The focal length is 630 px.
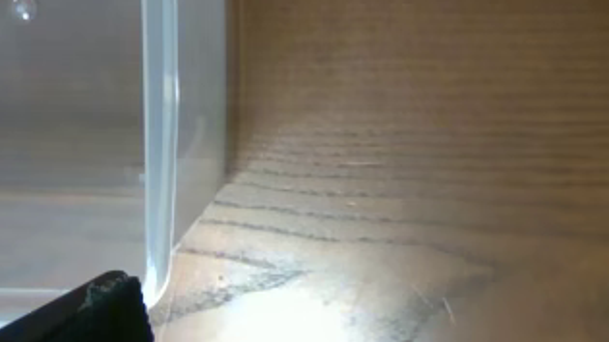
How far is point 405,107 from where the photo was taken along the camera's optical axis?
0.851ft

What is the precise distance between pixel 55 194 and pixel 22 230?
0.023 meters

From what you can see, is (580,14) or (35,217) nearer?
(580,14)

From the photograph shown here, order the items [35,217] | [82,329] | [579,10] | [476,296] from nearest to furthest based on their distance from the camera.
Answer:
[82,329], [579,10], [476,296], [35,217]

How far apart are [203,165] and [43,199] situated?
73 millimetres

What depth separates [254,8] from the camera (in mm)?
261

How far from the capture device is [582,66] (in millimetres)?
242

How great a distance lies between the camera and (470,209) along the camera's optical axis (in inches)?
10.41

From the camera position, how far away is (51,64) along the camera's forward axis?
28.0 cm

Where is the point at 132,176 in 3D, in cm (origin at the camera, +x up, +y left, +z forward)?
(-0.2, 7.2, 28.6)

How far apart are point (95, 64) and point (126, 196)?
0.190 feet

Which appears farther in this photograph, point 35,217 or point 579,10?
point 35,217

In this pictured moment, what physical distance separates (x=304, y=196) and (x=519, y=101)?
100 mm

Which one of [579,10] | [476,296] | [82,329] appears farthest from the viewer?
[476,296]

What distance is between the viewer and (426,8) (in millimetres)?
249

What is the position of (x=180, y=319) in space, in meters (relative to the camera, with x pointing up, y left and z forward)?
(-0.065, 0.053, 0.298)

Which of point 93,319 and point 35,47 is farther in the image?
point 35,47

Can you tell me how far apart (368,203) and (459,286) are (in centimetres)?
5.4

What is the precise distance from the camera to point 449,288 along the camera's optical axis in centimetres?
27.4

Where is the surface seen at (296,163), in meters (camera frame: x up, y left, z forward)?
(0.004, 0.002, 0.273)

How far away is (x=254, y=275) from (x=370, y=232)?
55mm

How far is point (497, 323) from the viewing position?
274mm

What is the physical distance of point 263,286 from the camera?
0.288 m
